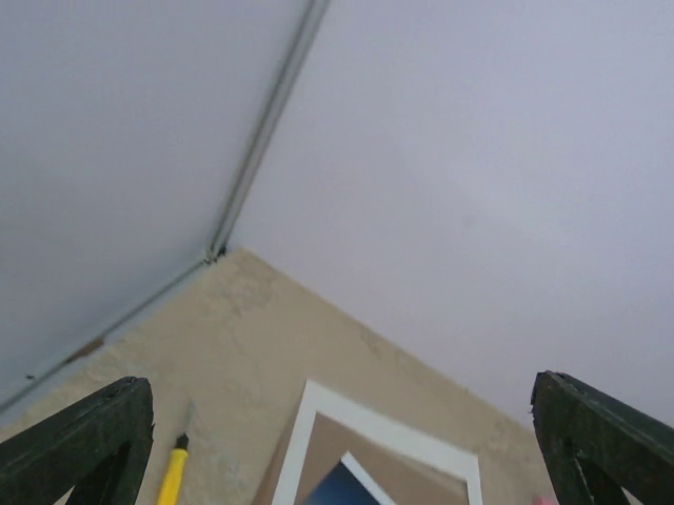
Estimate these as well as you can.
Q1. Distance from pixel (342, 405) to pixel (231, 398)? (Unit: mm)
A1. 171 millimeters

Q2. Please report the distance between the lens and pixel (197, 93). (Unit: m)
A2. 0.475 meters

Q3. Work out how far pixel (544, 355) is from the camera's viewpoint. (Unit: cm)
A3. 71.1 centimeters

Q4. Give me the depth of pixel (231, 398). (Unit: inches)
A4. 21.4 inches

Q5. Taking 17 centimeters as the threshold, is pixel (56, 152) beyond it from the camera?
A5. yep

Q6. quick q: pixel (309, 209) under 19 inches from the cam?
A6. nope

